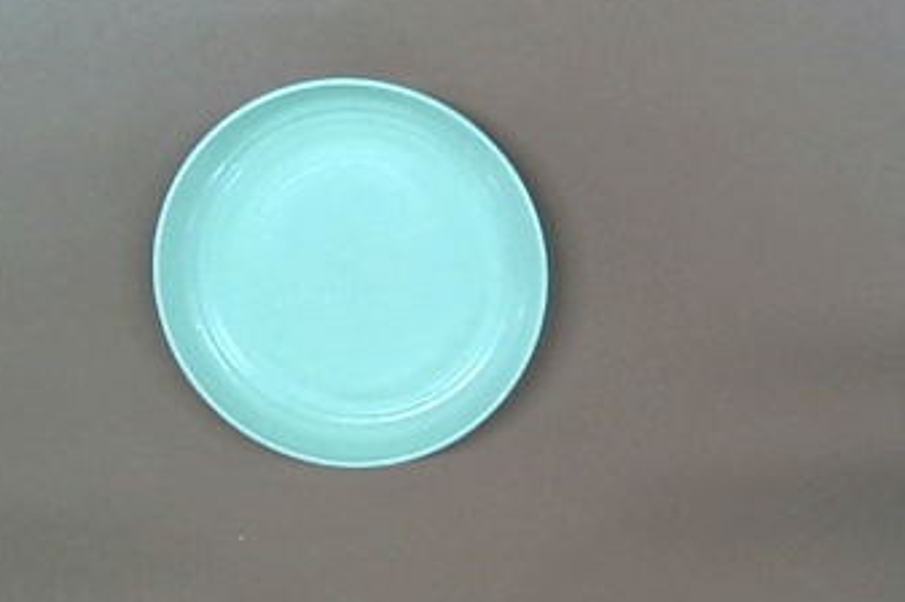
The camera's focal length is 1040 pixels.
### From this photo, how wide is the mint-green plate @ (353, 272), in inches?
Approximately 7.9 in.

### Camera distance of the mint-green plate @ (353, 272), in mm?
543 mm.

